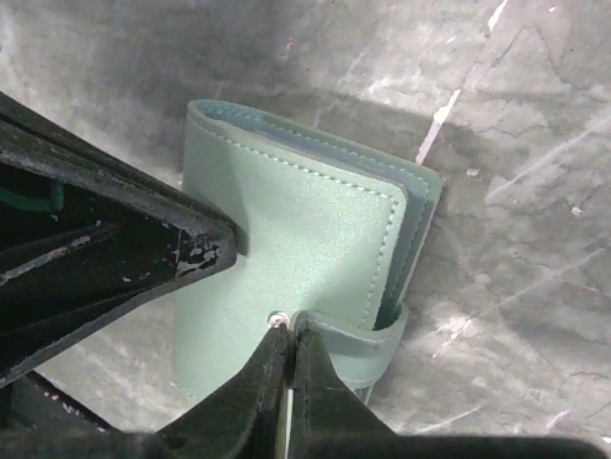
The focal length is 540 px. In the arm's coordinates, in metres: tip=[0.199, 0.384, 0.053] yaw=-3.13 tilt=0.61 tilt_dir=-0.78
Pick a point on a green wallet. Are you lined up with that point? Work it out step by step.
Green wallet: pixel (330, 204)
Spot straight below the gripper: (350, 281)
Error right in the image ~ 0.007 m (as if seen from straight overhead; perspective puts the point's pixel left of the landing spot)
Error up in the image ~ 0.038 m
Image right, in the arm's axes = (cos(yaw), sin(yaw)) = (cos(-3.13), sin(-3.13)) = (-1.000, -0.012)
Image up, in the arm's axes = (-sin(yaw), cos(yaw)) = (0.012, -1.000)
Move = error right * image right + error up * image up = 0.007 * (-1.000, -0.012) + 0.038 * (0.012, -1.000) = (-0.007, -0.038) m
Target = tip + move = (0.199, 0.384) + (-0.007, -0.038) = (0.192, 0.346) m
Distance to move = sqrt((-0.007)**2 + (-0.038)**2) = 0.039 m
Lined up (within 0.02 m)? 0.039 >= 0.02, so no
